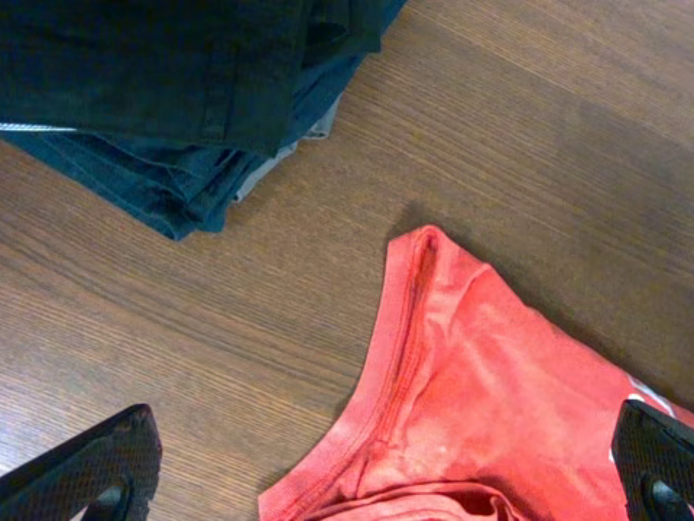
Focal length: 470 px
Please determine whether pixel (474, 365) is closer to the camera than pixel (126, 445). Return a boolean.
false
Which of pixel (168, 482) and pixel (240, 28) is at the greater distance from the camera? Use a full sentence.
Between pixel (168, 482) and pixel (240, 28), the more distant from the lens is pixel (168, 482).
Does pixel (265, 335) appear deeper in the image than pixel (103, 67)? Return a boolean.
true
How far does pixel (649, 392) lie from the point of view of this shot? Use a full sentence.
From the look of it, pixel (649, 392) is 11.6 inches from the camera.
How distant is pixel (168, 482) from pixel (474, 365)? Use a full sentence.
The vector from pixel (474, 365) to pixel (168, 482) has a length of 7.9 inches.
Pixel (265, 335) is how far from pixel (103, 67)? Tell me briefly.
Straight-line distance, pixel (103, 67) to pixel (265, 335): 6.8 inches.
